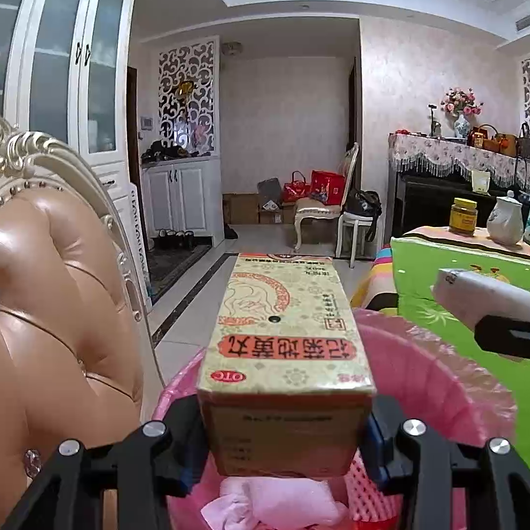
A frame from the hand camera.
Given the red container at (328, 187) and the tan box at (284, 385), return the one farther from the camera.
red container
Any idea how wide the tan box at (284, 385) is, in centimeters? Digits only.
4.9
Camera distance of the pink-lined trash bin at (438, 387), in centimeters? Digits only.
22.4
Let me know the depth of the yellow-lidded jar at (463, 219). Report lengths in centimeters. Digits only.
77.8
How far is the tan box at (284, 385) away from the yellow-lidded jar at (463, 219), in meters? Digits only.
0.923
